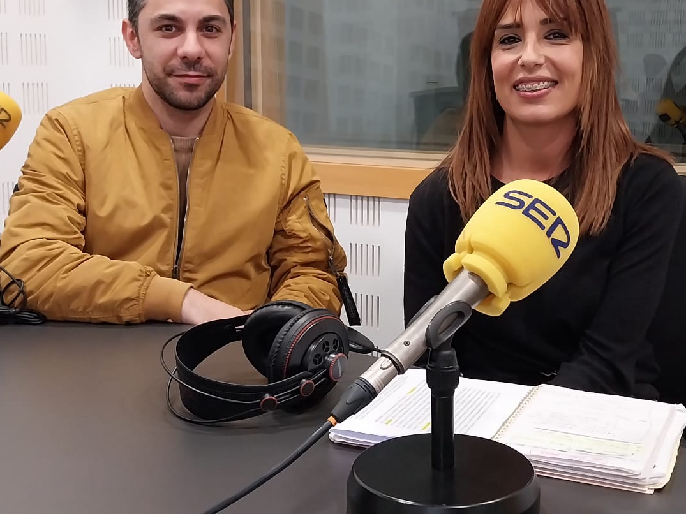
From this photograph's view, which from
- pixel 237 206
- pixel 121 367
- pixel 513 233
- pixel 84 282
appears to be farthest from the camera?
pixel 237 206

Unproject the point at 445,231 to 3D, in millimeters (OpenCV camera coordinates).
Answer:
(190, -48, 1565)

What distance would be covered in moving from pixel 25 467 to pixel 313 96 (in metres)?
1.97

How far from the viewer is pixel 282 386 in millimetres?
1058

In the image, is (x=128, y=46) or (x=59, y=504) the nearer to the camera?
(x=59, y=504)

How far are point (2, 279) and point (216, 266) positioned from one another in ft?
1.48

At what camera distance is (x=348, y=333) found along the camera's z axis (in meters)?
1.15

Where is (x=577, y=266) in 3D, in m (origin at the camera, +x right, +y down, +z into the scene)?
(0.41, 0.02, 1.46)

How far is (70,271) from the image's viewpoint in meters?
1.59

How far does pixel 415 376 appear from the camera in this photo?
1.16 m

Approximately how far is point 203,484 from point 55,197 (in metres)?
1.07

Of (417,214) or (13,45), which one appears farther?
(13,45)

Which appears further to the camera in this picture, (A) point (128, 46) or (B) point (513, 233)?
(A) point (128, 46)

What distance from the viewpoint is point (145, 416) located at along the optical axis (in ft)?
3.56

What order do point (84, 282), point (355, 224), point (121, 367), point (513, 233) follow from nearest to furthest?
point (513, 233) → point (121, 367) → point (84, 282) → point (355, 224)

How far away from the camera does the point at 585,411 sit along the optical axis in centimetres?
100

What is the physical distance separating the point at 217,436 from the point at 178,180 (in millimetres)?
998

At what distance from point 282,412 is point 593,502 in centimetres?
42

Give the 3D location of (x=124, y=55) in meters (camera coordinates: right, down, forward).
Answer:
(-0.70, -0.65, 2.75)

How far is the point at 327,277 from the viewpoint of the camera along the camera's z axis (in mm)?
1929

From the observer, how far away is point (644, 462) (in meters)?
0.85

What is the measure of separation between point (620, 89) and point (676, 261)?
855mm

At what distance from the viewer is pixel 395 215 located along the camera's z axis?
238 cm
